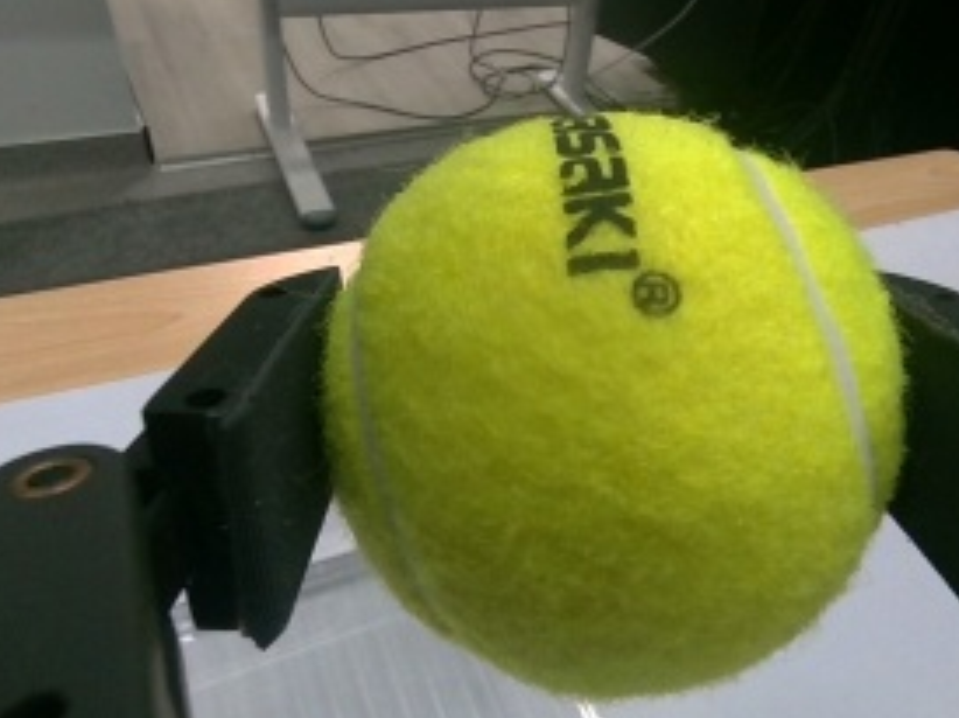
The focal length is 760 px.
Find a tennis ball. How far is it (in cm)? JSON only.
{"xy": [614, 380], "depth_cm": 7.4}
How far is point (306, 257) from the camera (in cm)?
43.2
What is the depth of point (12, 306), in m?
0.38
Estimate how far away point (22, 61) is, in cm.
141.4
